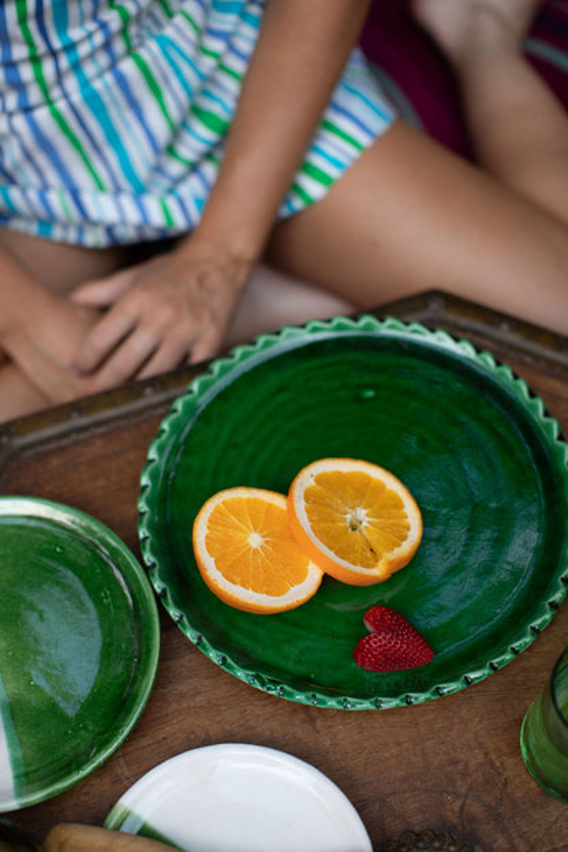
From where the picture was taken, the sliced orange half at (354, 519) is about 0.598 m away.
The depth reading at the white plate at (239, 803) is 0.546 m.
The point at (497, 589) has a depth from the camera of 0.589 m.
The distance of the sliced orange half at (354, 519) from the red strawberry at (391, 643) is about 0.073 m.
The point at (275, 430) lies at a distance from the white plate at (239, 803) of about 0.218 m.
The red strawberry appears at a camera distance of 0.564 m.
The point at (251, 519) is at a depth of 0.595 m.
